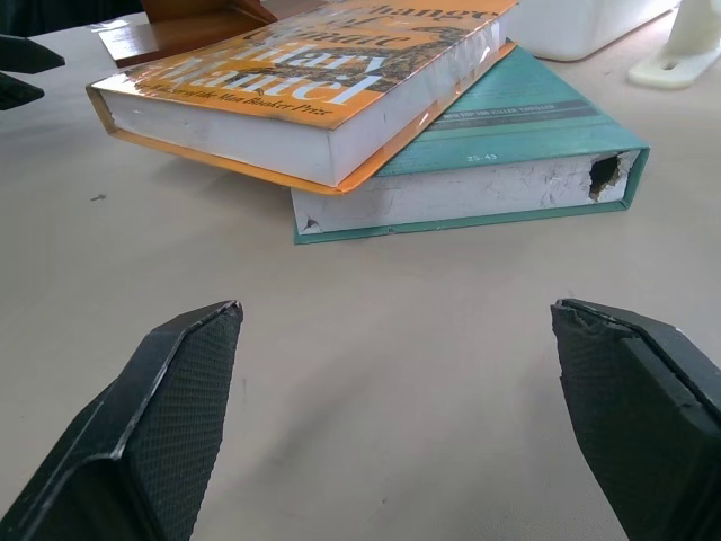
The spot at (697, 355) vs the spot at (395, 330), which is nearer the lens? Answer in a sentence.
The spot at (697, 355) is closer to the camera.
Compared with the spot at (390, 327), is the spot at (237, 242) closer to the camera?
No.
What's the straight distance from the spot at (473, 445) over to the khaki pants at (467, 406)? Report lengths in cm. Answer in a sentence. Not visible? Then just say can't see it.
can't see it
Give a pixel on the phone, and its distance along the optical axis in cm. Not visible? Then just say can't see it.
can't see it
